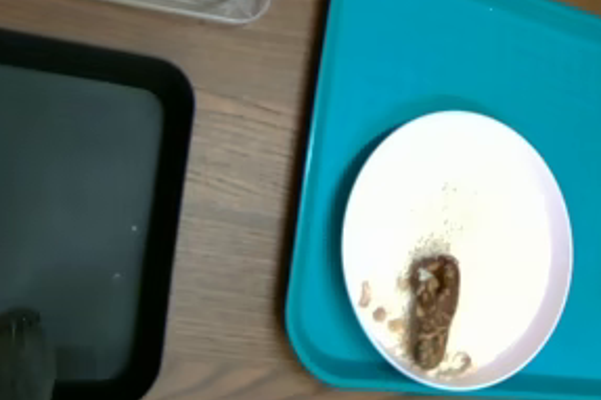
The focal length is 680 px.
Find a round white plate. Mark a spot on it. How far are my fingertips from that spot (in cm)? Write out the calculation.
Where the fingertips would meet: at (372, 345), depth ≈ 9.5 cm
Round white plate: at (453, 195), depth ≈ 48.1 cm
Ahead = object depth − fingertip depth = 48.1 − 9.5 = 38.6 cm
Right of the fingertips ≈ 5.3 cm
Down from the fingertips ≈ 3.1 cm
Total distance = √(ahead² + right² + down²) = √(38.6² + 5.3² + 3.1²) = 39.1 cm
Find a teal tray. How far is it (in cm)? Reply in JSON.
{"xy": [449, 40], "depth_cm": 51.5}
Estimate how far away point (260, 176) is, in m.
0.431
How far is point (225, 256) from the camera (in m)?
0.412
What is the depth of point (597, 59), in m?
0.580
